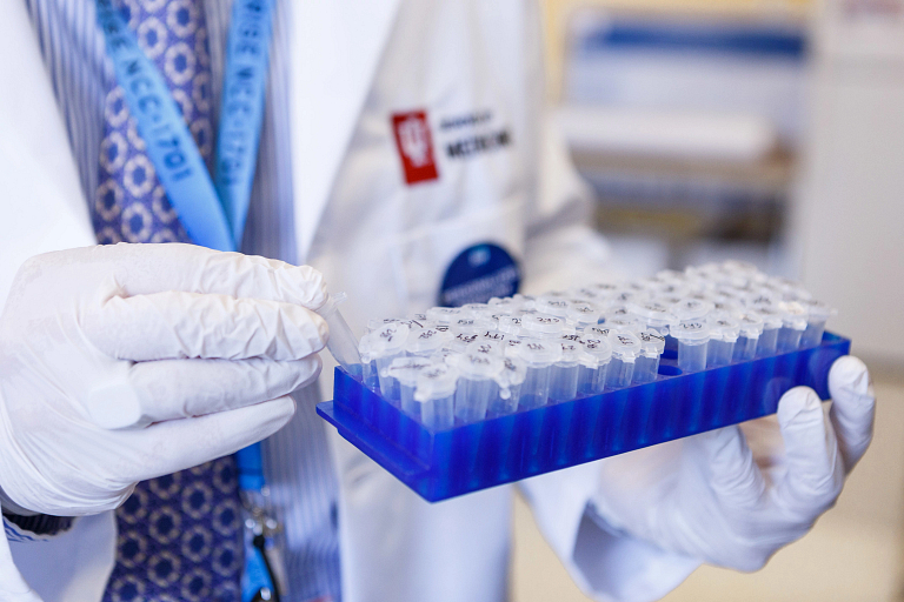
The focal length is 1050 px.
From this photo, how wide is the microcentrifuge tube at pixel 477,385? ~0.6 inches
Can you estimate how long the blue round badge is? ~1.8 inches
What distance separates the white latex glove at pixel 744,476 from the microcentrifuge tube at pixel 477,385? ~6.2 inches
What gripper opening do I need for the clear plastic tube at pixel 340,336? ~0.4 inches
So how far away from us is the blue round badge in this picture? ~22.9 inches
Give the 3D distance separating the blue round badge at pixel 479,276 and the clear plastic tube at pixel 340,336. ~6.7 inches
Say the depth of the microcentrifuge tube at pixel 477,385. ~15.4 inches
